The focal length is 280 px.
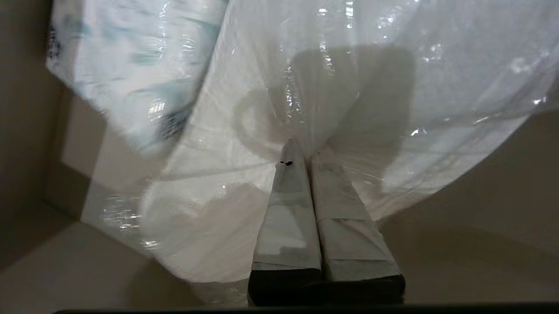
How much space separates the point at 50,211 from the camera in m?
0.285

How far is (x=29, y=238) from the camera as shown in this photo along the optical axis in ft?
0.851

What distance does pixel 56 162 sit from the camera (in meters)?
0.261

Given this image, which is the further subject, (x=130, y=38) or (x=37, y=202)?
(x=37, y=202)

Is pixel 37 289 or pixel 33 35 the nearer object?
pixel 33 35

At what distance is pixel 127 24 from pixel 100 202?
0.201 metres

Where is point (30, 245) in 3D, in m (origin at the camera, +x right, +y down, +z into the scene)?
(-0.228, 0.077, 0.257)

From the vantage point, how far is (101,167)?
264 mm

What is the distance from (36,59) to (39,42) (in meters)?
0.012

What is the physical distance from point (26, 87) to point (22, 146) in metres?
0.054

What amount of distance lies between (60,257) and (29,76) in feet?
0.563

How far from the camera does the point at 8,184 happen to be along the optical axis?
0.731 ft

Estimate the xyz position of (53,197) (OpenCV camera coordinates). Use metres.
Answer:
(-0.228, 0.037, 0.282)

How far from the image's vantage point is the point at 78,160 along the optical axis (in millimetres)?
262

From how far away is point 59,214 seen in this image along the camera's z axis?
0.946ft

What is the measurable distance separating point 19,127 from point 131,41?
0.114 m

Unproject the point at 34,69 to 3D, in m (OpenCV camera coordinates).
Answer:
(-0.161, -0.060, 0.184)

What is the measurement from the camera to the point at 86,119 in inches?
9.46

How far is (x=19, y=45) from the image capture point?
0.165m

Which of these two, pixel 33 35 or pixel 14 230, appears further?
pixel 14 230
